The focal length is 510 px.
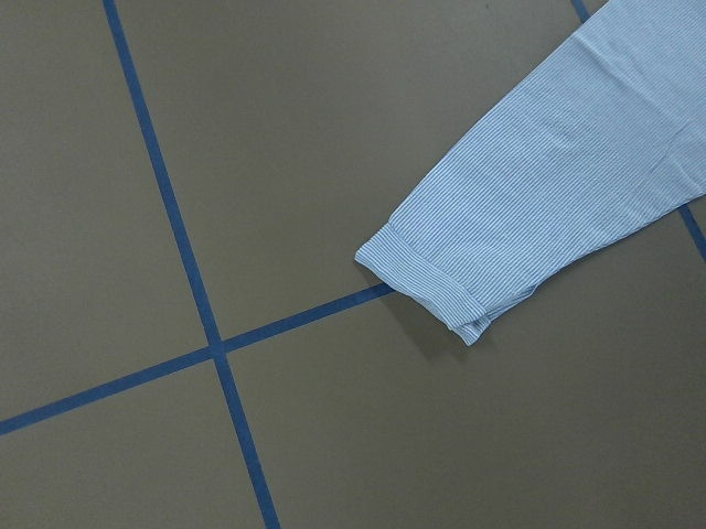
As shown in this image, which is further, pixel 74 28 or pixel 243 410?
pixel 74 28

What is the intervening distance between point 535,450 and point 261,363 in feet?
0.71

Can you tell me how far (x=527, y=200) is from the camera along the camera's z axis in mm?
424

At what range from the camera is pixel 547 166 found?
42.8cm

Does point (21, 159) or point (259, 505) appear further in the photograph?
point (21, 159)

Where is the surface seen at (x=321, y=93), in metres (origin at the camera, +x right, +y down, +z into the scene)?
(-0.027, -0.149, 0.439)

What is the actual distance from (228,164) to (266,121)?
0.160 ft

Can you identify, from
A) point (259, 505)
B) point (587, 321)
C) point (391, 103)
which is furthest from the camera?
point (391, 103)

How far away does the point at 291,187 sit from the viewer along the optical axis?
422mm

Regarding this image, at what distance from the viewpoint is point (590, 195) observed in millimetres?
426

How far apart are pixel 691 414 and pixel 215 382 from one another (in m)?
0.36

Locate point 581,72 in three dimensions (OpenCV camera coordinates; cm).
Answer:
(19.9, -17.1, 44.8)

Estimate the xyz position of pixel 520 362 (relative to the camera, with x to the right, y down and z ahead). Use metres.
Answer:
(0.129, 0.073, 0.398)

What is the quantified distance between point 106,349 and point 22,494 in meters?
0.12

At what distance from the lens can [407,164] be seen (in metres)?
0.43

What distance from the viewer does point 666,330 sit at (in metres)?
0.41

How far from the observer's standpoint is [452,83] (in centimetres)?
44.5

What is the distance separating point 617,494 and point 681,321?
0.474ft

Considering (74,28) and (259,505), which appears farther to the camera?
(74,28)

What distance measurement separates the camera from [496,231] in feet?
1.37

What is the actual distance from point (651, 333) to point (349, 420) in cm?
24.8

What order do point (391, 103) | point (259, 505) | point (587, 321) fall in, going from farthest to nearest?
point (391, 103) > point (587, 321) > point (259, 505)

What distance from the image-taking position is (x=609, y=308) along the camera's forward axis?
1.339ft
